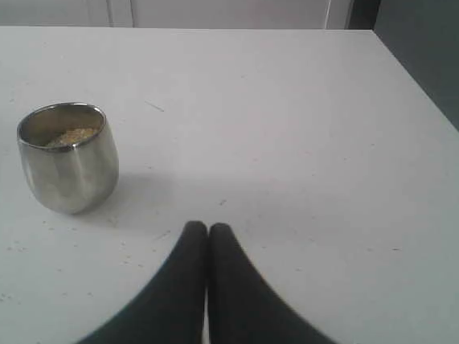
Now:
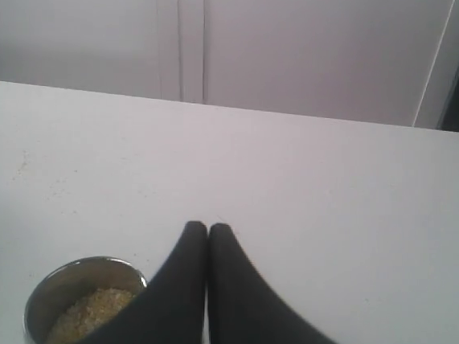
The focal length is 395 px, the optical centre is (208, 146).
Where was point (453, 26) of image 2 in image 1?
out of view
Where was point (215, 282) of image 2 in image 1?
on the gripper
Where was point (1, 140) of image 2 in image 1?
out of view
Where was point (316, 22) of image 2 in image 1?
out of view
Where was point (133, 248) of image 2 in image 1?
hidden
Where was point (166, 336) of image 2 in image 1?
on the gripper
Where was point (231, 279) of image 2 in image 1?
on the gripper
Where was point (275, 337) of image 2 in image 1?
on the gripper
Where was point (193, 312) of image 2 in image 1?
on the gripper
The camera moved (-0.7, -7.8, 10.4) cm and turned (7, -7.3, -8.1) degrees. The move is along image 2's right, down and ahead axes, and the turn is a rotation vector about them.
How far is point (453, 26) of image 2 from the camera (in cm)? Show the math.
Match in image 1: out of view, so can't triangulate
Depth ≈ 82.4 cm
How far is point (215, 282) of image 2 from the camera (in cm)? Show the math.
Match in image 1: it moves with the camera, so can't triangulate
Depth ≈ 8.6 cm
